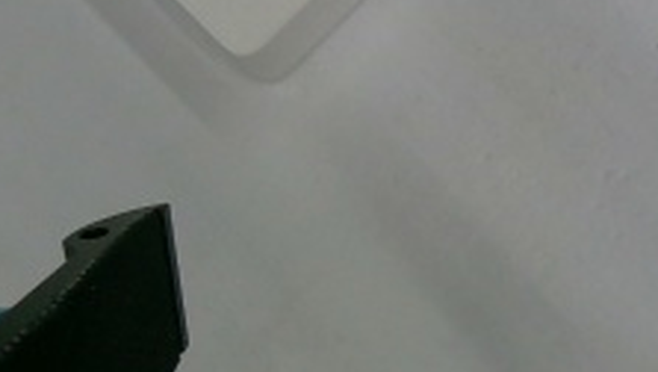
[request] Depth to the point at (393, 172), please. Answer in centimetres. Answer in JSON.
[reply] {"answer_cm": 21.9}
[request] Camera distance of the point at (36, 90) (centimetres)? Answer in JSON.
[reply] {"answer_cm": 24.7}
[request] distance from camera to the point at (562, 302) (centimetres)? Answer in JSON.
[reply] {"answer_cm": 20.4}
